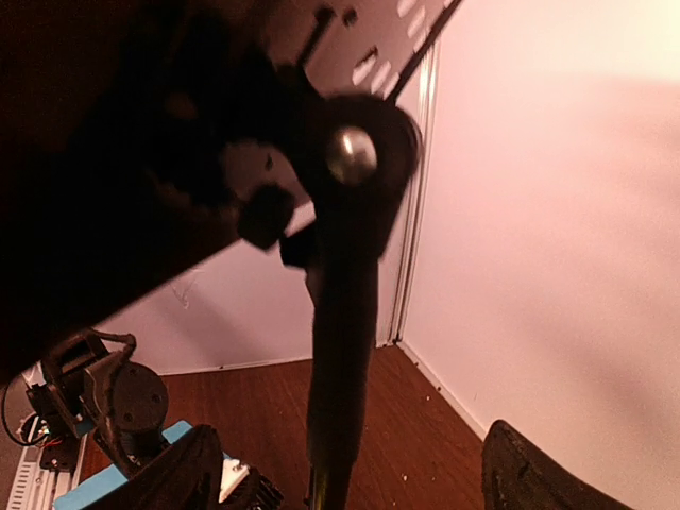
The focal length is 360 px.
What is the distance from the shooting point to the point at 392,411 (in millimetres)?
656

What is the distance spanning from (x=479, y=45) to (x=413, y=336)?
67.7 cm

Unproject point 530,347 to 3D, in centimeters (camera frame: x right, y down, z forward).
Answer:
(30.6, 15.8, 52.9)

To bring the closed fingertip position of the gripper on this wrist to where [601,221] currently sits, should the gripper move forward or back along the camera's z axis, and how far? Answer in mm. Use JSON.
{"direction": "forward", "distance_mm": 315}

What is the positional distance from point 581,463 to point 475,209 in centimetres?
49.0

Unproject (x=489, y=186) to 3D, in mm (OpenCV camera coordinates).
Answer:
(261, -120, 614)

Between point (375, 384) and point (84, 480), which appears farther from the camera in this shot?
point (375, 384)

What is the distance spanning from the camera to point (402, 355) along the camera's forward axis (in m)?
0.836

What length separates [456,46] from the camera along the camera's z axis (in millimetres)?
653

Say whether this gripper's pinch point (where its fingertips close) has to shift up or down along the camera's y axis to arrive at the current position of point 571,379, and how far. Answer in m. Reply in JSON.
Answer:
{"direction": "down", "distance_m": 0.138}

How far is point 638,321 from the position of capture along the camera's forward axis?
13.90 inches

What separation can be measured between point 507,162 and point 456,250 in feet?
0.707

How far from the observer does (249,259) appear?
72.7 centimetres

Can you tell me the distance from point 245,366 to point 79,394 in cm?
52.5

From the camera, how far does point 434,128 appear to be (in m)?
0.756

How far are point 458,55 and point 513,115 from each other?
0.695 ft

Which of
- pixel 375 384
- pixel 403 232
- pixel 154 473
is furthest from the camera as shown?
pixel 403 232

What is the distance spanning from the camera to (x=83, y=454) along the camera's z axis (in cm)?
43.5

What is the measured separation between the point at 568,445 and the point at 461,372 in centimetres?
28.8

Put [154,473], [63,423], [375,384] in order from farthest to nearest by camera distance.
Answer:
[375,384], [63,423], [154,473]

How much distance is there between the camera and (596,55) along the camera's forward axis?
37.1 cm

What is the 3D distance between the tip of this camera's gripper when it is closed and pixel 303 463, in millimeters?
523

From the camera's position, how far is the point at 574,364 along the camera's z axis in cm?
44.7

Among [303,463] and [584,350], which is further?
[303,463]

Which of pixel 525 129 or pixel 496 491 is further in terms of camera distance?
pixel 525 129

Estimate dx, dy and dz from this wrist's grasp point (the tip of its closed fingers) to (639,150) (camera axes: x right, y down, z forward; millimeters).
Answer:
(373, -185, 249)

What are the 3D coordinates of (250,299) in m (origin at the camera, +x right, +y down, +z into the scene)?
(-0.205, 0.101, 0.758)
